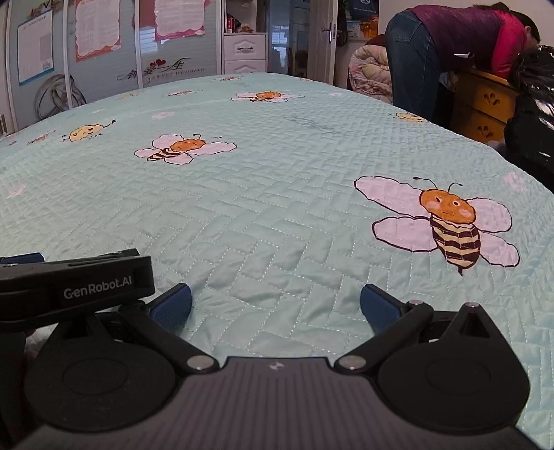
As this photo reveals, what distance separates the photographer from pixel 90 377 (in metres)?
0.04

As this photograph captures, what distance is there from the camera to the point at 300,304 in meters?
0.13

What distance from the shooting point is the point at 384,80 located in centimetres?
107.1

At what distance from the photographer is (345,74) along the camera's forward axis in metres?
2.06

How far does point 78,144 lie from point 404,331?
1.769ft

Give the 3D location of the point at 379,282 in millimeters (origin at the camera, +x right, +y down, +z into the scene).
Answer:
(57, 32, 137)

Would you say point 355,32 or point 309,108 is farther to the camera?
point 355,32

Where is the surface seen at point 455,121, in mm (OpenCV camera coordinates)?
(779, -464, 870)

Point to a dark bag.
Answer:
(533, 114)

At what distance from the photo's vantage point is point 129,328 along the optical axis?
2.89 inches

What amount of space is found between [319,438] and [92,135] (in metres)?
0.56

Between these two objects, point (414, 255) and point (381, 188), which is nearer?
point (414, 255)

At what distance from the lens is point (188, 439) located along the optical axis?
3.5 centimetres

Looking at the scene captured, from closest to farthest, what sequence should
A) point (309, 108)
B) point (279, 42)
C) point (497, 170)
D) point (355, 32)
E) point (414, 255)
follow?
point (414, 255)
point (497, 170)
point (309, 108)
point (355, 32)
point (279, 42)

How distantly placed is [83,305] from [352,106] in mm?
605

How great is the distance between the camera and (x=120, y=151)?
0.988 ft

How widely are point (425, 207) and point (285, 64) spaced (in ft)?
10.95

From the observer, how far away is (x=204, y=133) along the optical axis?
0.34 metres
